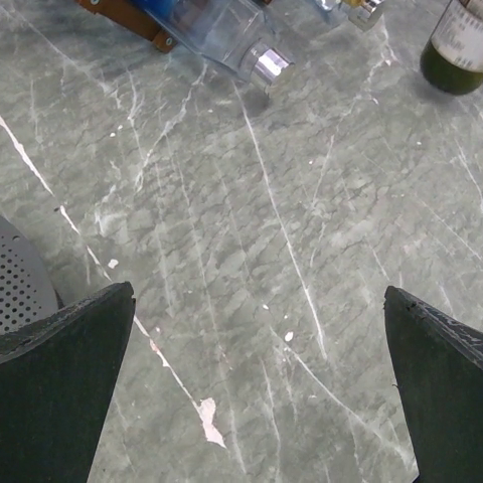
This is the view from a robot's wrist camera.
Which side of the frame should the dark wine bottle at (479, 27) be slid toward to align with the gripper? left
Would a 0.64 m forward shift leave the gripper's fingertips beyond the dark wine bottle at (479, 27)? yep
